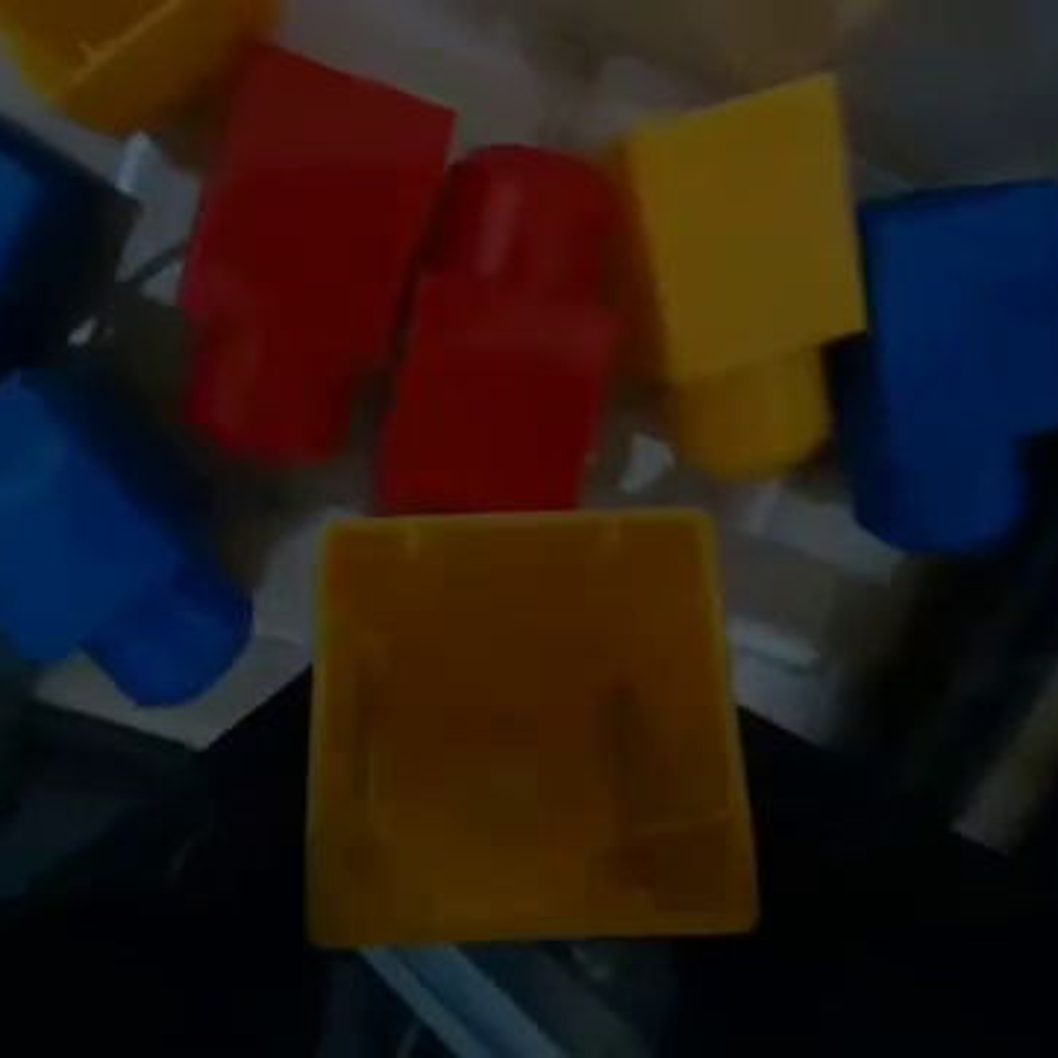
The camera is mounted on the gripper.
To grasp the short yellow block at (733,171), what opening width is needed? I'd estimate 33 millimeters.
To grasp the red bar at (333,148), what opening width is needed? I'd estimate 31 millimeters.
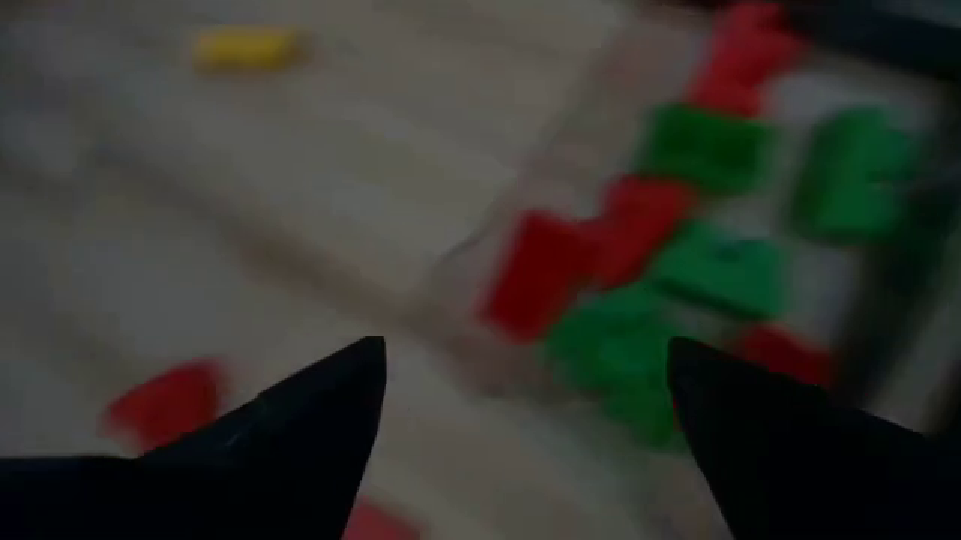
To grasp the green block at (706,149), what opening width is needed? I'd estimate 39 millimeters.
To grasp the green brick at (723,270), what opening width is needed? I'd estimate 38 millimeters.
